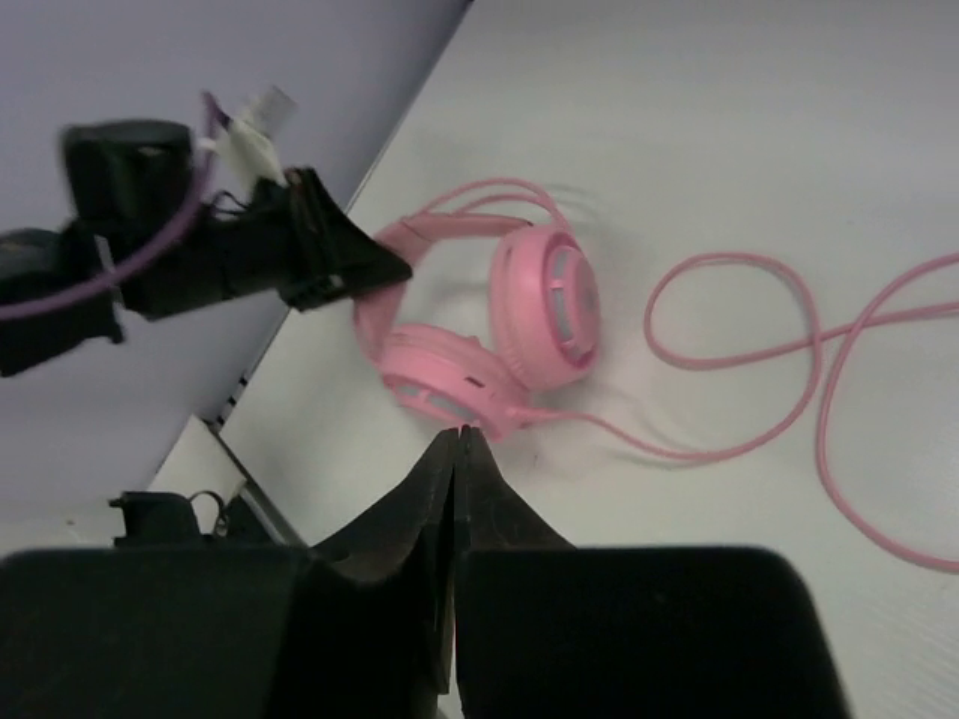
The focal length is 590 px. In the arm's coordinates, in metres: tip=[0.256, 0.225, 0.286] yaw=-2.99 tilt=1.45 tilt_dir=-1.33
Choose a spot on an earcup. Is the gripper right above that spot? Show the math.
Earcup: pixel (544, 298)
Where the gripper would land: (743, 591)
Gap right in the picture ~ -0.043 m
Gap up in the picture ~ 0.145 m
Picture right, in the arm's axes = (cos(yaw), sin(yaw)) = (cos(-2.99), sin(-2.99)) = (-0.989, -0.151)
Picture up, in the arm's axes = (-sin(yaw), cos(yaw)) = (0.151, -0.989)
Move = gap right * picture right + gap up * picture up = -0.043 * (-0.989, -0.151) + 0.145 * (0.151, -0.989) = (0.064, -0.137) m
Goal = tip + move = (0.256, 0.225) + (0.064, -0.137) = (0.320, 0.088) m
Length of the move = sqrt(0.064**2 + (-0.137)**2) = 0.151 m
Lined up (within 0.02 m)? 0.151 >= 0.02, so no
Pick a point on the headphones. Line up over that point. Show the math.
Headphones: pixel (438, 370)
Where the gripper would land: (743, 591)
Gap right in the picture ~ -0.114 m
Gap up in the picture ~ 0.121 m
Picture right, in the arm's axes = (cos(yaw), sin(yaw)) = (cos(-2.99), sin(-2.99)) = (-0.989, -0.151)
Picture up, in the arm's axes = (-sin(yaw), cos(yaw)) = (0.151, -0.989)
Move = gap right * picture right + gap up * picture up = -0.114 * (-0.989, -0.151) + 0.121 * (0.151, -0.989) = (0.131, -0.102) m
Goal = tip + move = (0.256, 0.225) + (0.131, -0.102) = (0.387, 0.123) m
Length of the move = sqrt(0.131**2 + (-0.102)**2) = 0.166 m
Lined up before moving (within 0.02 m)? 0.166 >= 0.02, so no
